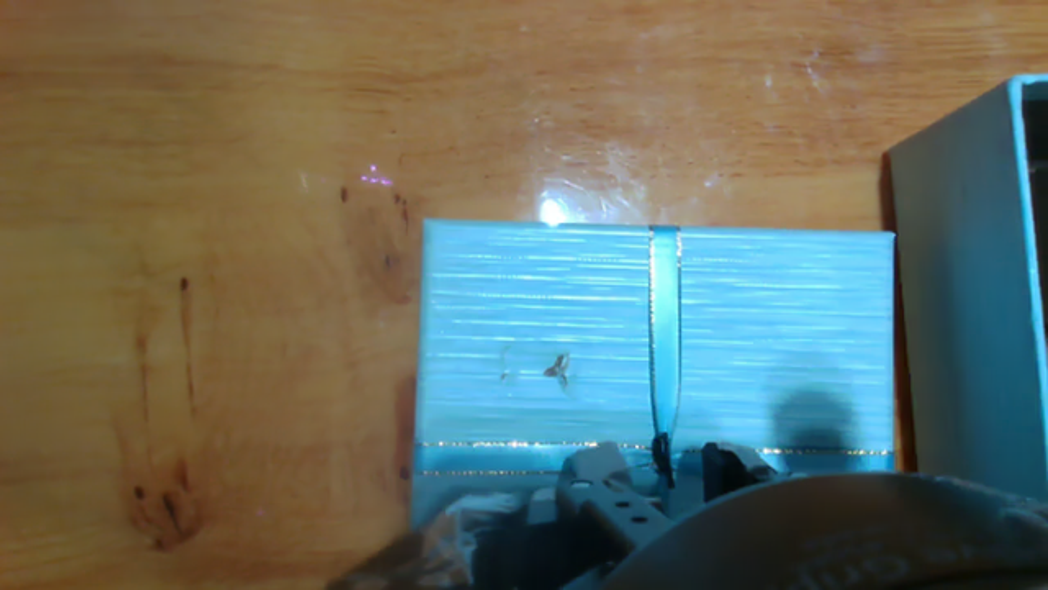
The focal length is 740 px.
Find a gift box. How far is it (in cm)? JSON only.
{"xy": [613, 333], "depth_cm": 23.4}
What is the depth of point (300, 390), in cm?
26.7
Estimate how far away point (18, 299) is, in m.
0.269
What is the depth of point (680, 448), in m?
0.232
